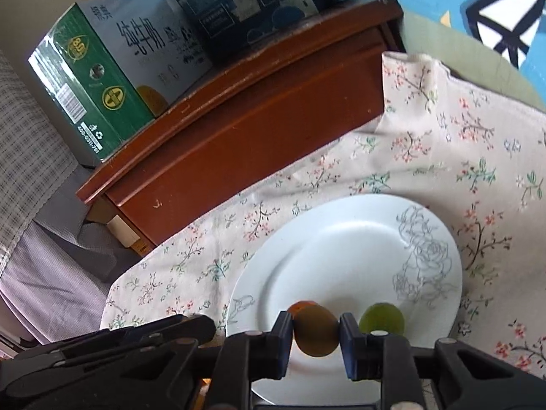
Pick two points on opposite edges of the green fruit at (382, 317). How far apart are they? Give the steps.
True size ≈ 2.8 cm
Endpoints: (361, 317), (404, 319)
Size in pixels = √((404 - 361)² + (319 - 317)²) = 43 px
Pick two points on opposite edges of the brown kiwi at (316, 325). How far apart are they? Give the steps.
True size ≈ 2.4 cm
Endpoints: (316, 304), (316, 357)
Size in pixels = 357 - 304 = 53 px
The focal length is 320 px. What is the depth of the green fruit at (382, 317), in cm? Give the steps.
Distance = focal length × true size / size in pixels = 320 × 2.8 / 43 = 20.8 cm
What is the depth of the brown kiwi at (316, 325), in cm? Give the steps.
Distance = focal length × true size / size in pixels = 320 × 2.4 / 53 = 14.5 cm
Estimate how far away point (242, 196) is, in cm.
41.6
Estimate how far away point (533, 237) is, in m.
0.196
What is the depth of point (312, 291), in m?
0.267
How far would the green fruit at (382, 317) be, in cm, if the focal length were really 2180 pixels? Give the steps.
Distance = focal length × true size / size in pixels = 2180 × 2.8 / 43 = 142.0 cm
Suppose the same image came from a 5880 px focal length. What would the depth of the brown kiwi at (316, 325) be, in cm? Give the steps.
Distance = focal length × true size / size in pixels = 5880 × 2.4 / 53 = 266.3 cm
